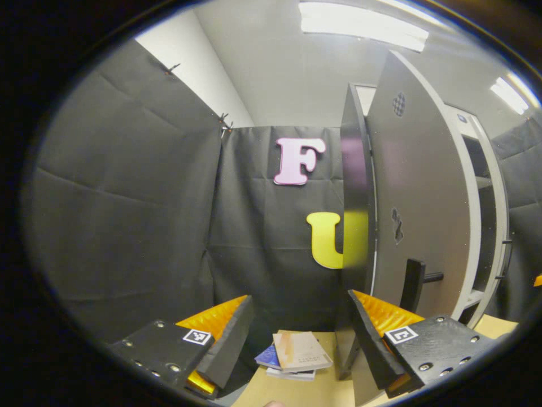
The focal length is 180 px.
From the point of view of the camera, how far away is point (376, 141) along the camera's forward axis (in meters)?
0.32

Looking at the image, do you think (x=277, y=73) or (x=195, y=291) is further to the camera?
(x=277, y=73)

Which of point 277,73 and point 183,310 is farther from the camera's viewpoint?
point 277,73

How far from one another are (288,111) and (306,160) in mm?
1583

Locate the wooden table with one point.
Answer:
(294, 391)

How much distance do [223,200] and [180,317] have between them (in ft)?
2.24

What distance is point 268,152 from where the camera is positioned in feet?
3.27

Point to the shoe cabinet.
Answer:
(489, 226)

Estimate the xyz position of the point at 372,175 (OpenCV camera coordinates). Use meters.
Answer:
(0.220, -0.071, 0.343)

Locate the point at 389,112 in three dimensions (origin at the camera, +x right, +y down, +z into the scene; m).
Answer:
(0.211, -0.197, 0.240)

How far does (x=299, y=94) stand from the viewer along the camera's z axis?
1735 mm

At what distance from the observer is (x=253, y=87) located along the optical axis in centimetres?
169.2

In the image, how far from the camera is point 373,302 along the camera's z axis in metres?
0.10

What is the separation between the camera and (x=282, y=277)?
795 mm

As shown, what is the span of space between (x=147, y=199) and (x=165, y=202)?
0.09 meters

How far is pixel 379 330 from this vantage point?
6.3 cm

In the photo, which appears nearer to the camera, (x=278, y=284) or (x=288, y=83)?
(x=278, y=284)

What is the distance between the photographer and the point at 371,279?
30.8cm

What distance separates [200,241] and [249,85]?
6.360ft
